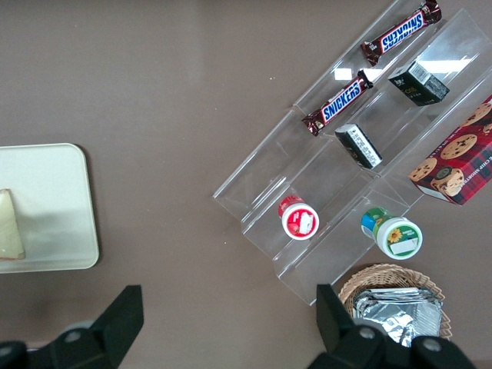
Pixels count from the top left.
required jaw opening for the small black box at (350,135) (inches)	1.4
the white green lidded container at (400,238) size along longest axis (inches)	3.3
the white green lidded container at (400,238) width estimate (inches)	1.9
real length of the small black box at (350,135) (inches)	3.0
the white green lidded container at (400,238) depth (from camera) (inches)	15.1
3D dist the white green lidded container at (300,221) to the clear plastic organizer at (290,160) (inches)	8.6
